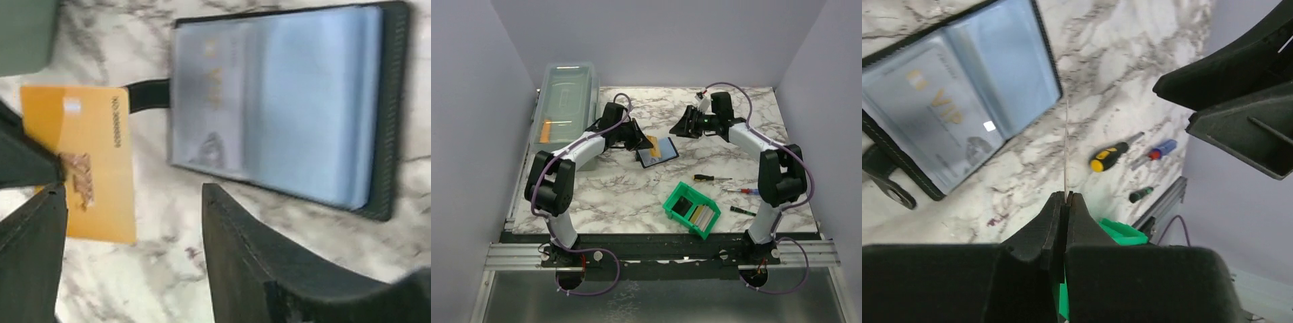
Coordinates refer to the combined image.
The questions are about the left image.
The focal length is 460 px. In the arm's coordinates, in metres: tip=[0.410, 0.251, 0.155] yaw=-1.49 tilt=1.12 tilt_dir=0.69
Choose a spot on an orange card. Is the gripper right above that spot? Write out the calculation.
Orange card: pixel (84, 159)
Where the gripper would land: (331, 162)
Gap right in the image ~ -0.077 m
Gap up in the image ~ 0.004 m
Image right, in the arm's axes = (cos(yaw), sin(yaw)) = (cos(-1.49), sin(-1.49)) = (0.081, -0.997)
Image up, in the arm's axes = (-sin(yaw), cos(yaw)) = (0.997, 0.081)
Move = gap right * image right + gap up * image up = -0.077 * (0.081, -0.997) + 0.004 * (0.997, 0.081) = (-0.002, 0.077) m
Goal = tip + move = (0.410, 0.251) + (-0.002, 0.077) = (0.408, 0.328) m
Distance to move = sqrt((-0.002)**2 + 0.077**2) = 0.077 m
Lined up (within 0.02 m)? 0.077 >= 0.02, so no
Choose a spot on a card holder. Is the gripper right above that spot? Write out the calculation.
Card holder: pixel (288, 107)
Where the gripper would land: (331, 162)
Gap right in the image ~ -0.025 m
Gap up in the image ~ 0.028 m
Image right, in the arm's axes = (cos(yaw), sin(yaw)) = (cos(-1.49), sin(-1.49)) = (0.081, -0.997)
Image up, in the arm's axes = (-sin(yaw), cos(yaw)) = (0.997, 0.081)
Move = gap right * image right + gap up * image up = -0.025 * (0.081, -0.997) + 0.028 * (0.997, 0.081) = (0.026, 0.027) m
Goal = tip + move = (0.410, 0.251) + (0.026, 0.027) = (0.436, 0.278) m
Distance to move = sqrt(0.026**2 + 0.027**2) = 0.037 m
Lined up (within 0.02 m)? 0.037 >= 0.02, so no
